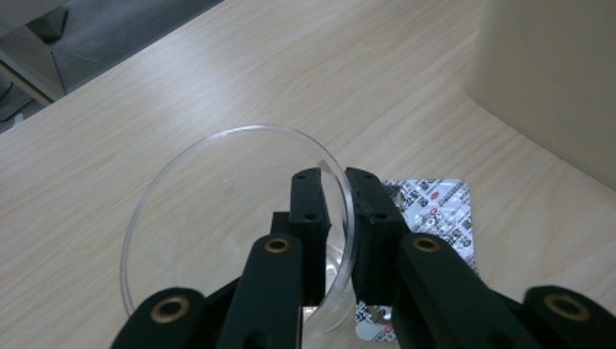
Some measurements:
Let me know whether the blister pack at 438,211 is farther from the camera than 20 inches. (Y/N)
N
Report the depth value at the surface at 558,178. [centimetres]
17.1 centimetres
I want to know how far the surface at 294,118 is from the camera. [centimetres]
22.8 centimetres
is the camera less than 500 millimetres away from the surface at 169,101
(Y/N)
Y
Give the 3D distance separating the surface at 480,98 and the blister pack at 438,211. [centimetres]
9.0 centimetres
